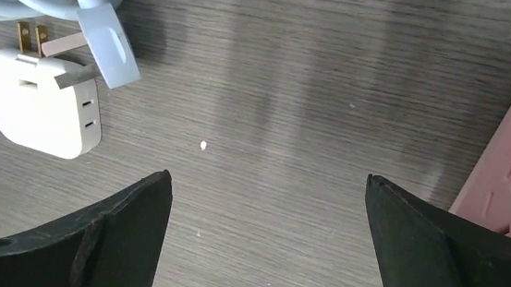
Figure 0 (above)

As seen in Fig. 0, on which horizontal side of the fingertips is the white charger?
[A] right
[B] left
[B]
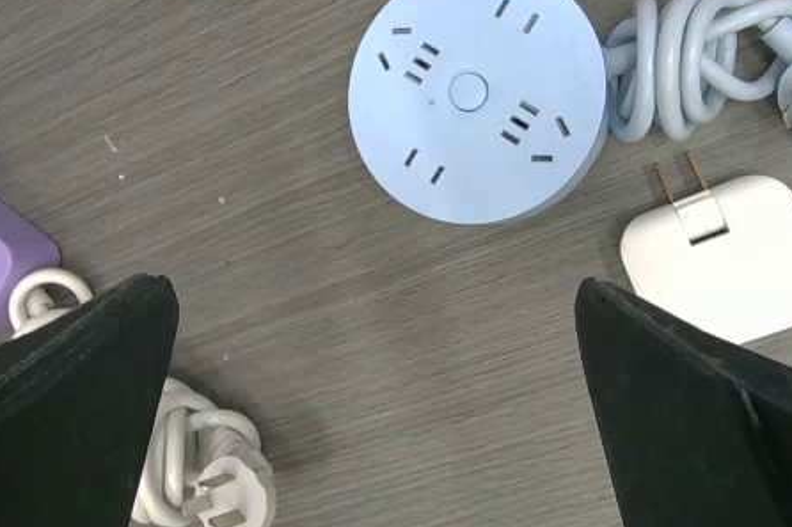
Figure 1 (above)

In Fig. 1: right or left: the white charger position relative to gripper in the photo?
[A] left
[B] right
[B]
